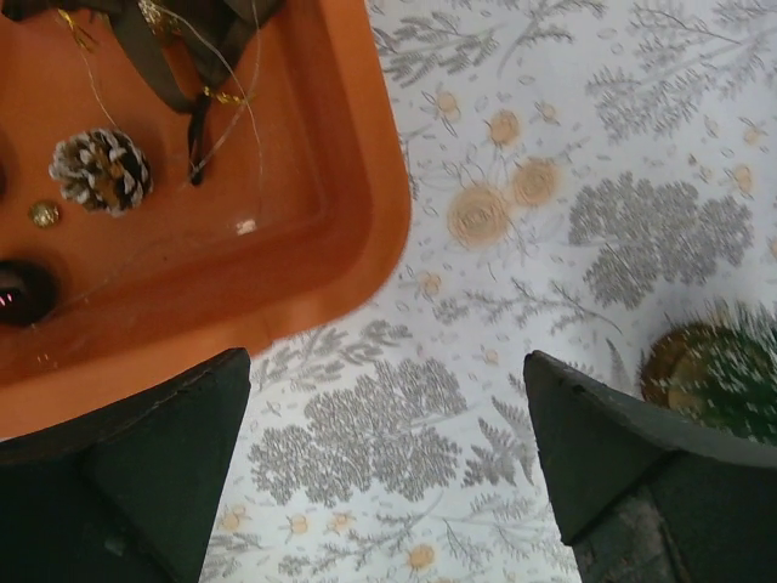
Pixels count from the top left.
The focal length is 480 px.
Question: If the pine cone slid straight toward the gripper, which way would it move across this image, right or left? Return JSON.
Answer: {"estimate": "right"}

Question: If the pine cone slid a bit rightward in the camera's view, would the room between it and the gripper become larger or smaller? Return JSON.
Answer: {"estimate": "smaller"}

